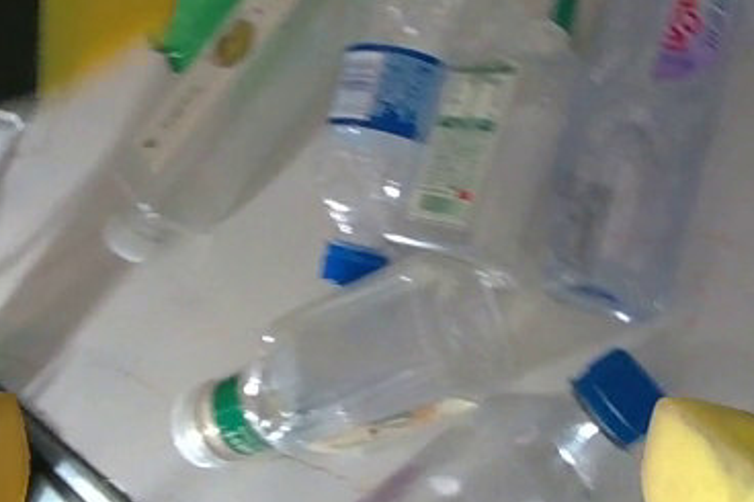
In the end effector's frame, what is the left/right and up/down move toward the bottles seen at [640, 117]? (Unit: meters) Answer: Right: 0.116 meters, down: 0.054 meters
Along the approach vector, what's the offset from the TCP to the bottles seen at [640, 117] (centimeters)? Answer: Roughly 20.8 centimeters
